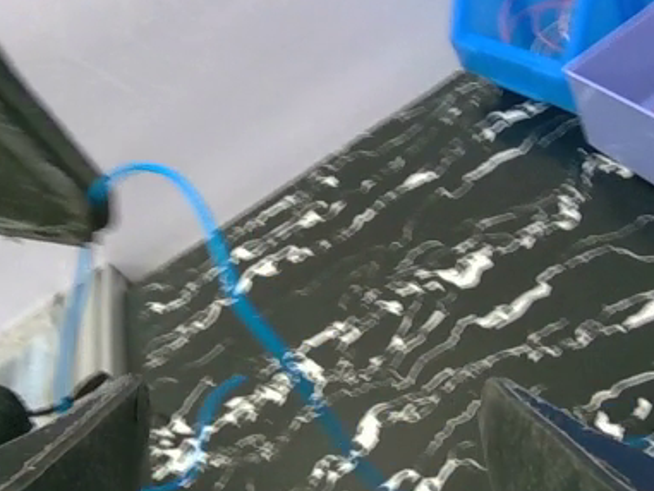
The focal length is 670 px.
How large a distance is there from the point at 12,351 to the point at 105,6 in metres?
0.393

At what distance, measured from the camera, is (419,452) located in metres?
0.412

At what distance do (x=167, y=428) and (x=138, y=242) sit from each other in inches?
10.93

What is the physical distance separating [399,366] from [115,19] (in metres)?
0.410

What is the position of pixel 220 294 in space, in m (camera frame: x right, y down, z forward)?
(-0.099, 0.046, 0.624)

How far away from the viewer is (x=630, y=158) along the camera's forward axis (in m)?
0.466

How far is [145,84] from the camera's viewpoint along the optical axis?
2.184 feet

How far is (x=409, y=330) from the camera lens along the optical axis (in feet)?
1.587

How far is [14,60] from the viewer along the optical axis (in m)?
0.622

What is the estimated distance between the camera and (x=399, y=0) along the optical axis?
68.3 centimetres

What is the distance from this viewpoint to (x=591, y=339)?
0.406 m

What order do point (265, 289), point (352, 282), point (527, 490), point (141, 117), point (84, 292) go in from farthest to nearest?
point (84, 292) > point (141, 117) > point (265, 289) > point (352, 282) > point (527, 490)

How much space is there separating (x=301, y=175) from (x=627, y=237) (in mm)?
337

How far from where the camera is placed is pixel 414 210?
0.566 meters

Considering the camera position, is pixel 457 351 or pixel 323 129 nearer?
pixel 457 351

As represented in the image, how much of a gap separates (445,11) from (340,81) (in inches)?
4.94

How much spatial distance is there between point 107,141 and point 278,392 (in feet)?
1.106

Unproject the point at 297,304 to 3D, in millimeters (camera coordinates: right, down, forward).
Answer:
(-24, 50, 561)

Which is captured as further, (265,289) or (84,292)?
(84,292)

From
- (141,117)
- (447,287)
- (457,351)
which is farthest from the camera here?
(141,117)

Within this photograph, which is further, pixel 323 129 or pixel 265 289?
pixel 323 129

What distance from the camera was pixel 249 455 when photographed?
1.571ft

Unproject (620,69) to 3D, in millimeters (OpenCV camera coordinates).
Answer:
(206, -123, 483)
